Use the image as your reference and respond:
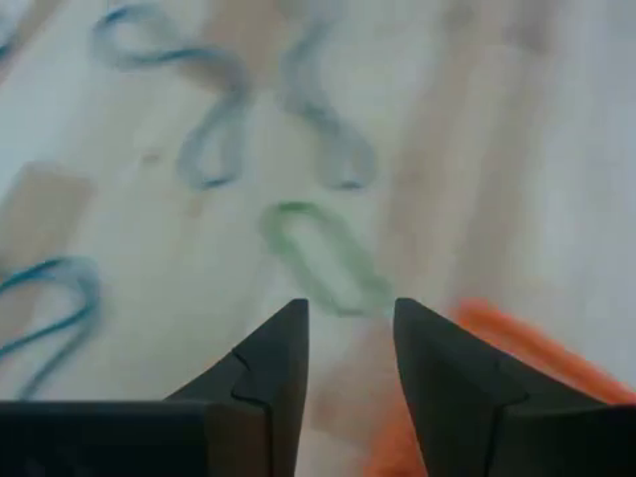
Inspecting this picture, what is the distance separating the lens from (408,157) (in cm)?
24.8

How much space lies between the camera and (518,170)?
0.258 metres

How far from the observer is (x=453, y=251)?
0.237m

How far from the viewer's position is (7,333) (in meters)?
0.192

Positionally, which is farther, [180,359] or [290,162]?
[290,162]

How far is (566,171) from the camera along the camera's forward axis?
26.3 centimetres

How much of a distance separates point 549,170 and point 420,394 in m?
0.222

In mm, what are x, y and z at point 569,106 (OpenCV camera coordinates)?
(161, -84, 277)

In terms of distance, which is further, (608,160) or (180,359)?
(608,160)

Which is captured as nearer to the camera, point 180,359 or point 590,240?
point 180,359

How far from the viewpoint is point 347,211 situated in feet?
0.767

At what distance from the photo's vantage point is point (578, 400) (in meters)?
0.062

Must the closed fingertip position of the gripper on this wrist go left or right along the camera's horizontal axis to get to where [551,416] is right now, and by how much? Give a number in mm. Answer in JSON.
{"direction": "right", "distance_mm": 17}

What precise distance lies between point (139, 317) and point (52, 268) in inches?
1.89

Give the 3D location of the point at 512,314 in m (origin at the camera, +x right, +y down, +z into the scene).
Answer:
(0.105, 0.041, 0.233)

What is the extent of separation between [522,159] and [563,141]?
0.033 m

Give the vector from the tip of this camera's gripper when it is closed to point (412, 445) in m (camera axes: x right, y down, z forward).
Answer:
(0.036, 0.079, 0.094)

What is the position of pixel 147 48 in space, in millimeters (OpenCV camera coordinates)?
(-96, -107, 241)

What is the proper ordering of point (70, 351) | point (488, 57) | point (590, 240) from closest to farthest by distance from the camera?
1. point (70, 351)
2. point (590, 240)
3. point (488, 57)

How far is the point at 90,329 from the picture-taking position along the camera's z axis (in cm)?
19.8

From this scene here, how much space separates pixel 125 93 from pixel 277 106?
0.082 m

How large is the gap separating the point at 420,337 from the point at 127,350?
0.160m

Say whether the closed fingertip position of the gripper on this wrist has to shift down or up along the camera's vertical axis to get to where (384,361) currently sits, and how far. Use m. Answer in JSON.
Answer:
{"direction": "down", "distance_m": 0.042}

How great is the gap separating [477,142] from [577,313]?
0.112 m

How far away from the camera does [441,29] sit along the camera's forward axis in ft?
0.909

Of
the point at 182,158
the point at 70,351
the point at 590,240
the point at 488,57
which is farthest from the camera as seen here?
the point at 488,57

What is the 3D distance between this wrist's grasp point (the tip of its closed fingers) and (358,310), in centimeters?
11.3
